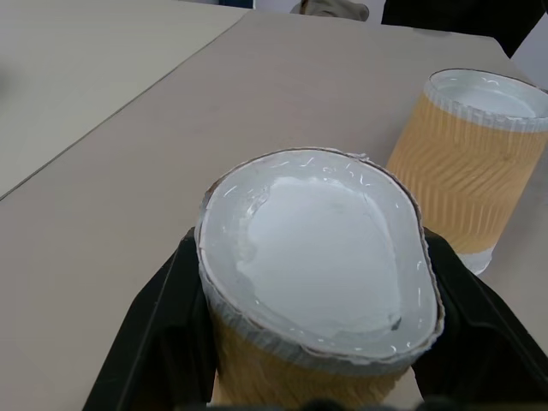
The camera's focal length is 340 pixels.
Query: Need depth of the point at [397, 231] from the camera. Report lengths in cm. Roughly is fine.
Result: Around 7 cm.
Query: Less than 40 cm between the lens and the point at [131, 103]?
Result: Yep.
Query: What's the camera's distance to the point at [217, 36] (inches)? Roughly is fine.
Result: Around 18 in.
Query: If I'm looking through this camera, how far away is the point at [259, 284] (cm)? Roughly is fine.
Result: It's 6 cm away.
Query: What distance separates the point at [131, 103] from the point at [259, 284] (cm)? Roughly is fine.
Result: They're about 29 cm apart.
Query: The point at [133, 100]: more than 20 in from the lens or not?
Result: Nope.
